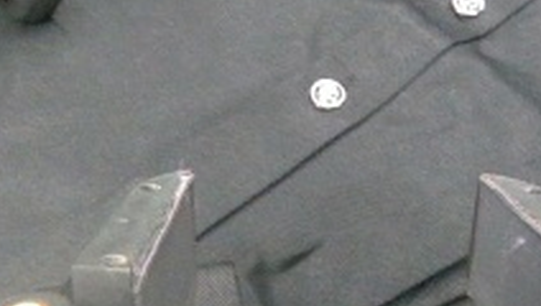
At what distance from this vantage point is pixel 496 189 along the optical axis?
0.308ft

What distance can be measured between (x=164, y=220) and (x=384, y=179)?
0.307 feet

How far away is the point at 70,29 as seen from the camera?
0.701 ft

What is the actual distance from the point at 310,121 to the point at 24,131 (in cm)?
9.5

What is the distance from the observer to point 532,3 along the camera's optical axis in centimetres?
19.8

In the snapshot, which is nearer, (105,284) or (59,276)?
(105,284)

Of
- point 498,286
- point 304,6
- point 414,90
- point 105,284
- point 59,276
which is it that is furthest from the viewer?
point 304,6

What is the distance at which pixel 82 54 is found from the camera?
8.08 inches

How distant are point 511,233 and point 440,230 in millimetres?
62

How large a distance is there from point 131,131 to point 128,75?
2.6 cm

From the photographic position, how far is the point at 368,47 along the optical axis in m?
0.189

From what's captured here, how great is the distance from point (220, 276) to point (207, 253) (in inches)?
0.61

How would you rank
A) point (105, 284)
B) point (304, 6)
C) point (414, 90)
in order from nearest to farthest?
point (105, 284) → point (414, 90) → point (304, 6)

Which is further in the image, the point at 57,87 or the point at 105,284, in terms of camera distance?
the point at 57,87

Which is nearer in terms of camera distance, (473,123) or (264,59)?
(473,123)

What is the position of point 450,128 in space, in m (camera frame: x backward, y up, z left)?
(-0.170, 0.007, -0.055)

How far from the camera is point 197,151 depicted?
0.173 meters

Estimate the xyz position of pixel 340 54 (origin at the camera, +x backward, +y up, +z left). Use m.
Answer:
(-0.190, 0.033, -0.024)

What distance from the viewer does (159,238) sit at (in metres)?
0.078

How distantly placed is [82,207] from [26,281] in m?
0.026

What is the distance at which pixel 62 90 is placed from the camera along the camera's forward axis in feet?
0.642

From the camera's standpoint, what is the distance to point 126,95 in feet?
0.628

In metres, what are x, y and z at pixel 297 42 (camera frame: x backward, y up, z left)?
(-0.196, 0.039, -0.010)
